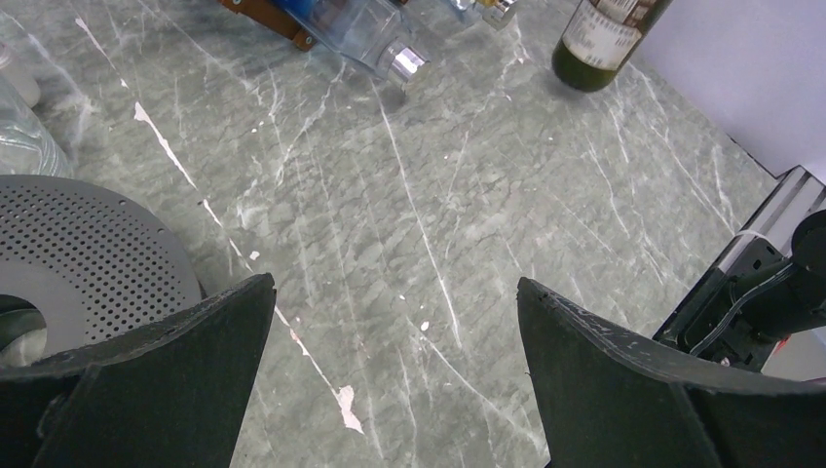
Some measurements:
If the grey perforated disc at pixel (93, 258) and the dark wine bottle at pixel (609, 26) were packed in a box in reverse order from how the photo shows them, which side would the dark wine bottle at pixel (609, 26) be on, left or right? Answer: left
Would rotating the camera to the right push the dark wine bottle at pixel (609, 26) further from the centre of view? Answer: no
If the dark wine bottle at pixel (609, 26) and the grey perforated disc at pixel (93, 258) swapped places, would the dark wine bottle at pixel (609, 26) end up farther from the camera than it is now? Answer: no
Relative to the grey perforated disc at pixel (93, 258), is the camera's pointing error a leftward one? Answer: no
